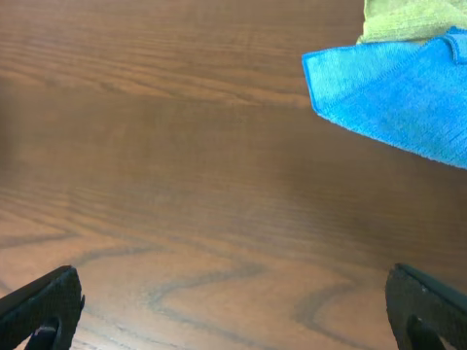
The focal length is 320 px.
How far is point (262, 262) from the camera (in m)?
0.297
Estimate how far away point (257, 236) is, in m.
0.307
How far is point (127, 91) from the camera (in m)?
0.393
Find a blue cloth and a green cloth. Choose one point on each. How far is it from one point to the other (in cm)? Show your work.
Blue cloth: pixel (442, 97), depth ≈ 31.9 cm
Green cloth: pixel (401, 19), depth ≈ 34.3 cm
Difference across the image ≈ 9.5 cm
Depth difference = 34.3 - 31.9 = 2.4 cm
Total distance = √(difference across the image² + depth difference²) = √(9.5² + 2.4²) = 9.8 cm
